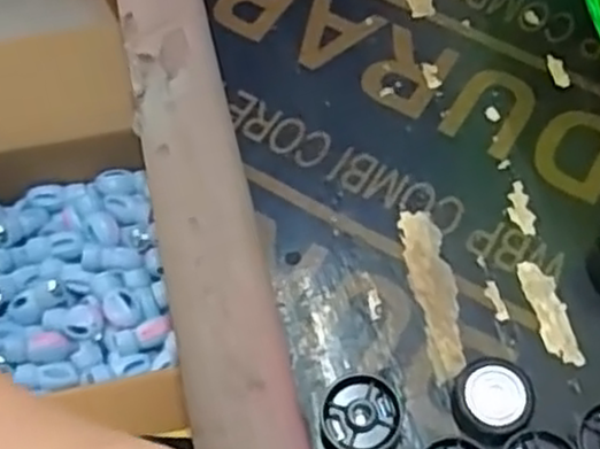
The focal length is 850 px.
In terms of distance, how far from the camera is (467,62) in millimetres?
322

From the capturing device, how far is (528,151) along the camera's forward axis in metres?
0.304

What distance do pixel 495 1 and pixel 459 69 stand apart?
3.8 centimetres

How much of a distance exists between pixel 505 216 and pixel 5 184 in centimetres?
82.0

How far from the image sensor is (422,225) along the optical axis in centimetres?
29.1

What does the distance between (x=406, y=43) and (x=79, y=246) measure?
27.78 inches

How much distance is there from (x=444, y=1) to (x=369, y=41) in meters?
0.037

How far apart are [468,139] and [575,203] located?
0.146 ft

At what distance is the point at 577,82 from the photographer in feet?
1.043

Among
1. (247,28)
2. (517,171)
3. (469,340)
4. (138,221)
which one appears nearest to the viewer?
(469,340)

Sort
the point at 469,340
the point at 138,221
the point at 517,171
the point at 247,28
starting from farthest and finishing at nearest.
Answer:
the point at 138,221
the point at 247,28
the point at 517,171
the point at 469,340

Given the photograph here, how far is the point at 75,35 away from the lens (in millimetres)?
987

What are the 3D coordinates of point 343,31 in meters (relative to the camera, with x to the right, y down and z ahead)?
(0.017, -0.076, 0.331)

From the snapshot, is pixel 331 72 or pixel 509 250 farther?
pixel 331 72

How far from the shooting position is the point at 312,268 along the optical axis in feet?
0.936

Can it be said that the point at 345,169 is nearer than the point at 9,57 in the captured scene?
Yes

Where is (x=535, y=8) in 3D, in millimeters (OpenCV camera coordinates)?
(94, -86, 332)

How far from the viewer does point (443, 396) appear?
10.44 inches

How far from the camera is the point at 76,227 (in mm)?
975

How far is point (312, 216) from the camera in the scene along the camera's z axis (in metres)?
0.295

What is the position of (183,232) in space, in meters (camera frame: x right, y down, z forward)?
(-0.038, 0.003, 0.280)

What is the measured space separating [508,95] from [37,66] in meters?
0.783

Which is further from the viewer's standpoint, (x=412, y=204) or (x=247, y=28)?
(x=247, y=28)
